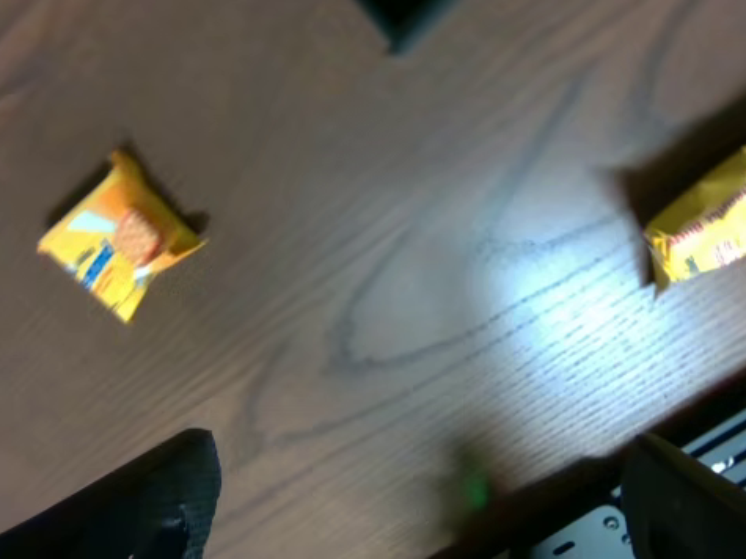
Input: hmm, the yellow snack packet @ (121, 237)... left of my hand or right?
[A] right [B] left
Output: B
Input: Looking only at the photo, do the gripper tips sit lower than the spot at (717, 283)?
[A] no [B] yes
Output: B
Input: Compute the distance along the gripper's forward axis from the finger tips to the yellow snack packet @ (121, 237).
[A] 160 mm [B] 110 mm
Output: A
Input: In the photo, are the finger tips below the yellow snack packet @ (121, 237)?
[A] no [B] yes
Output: B
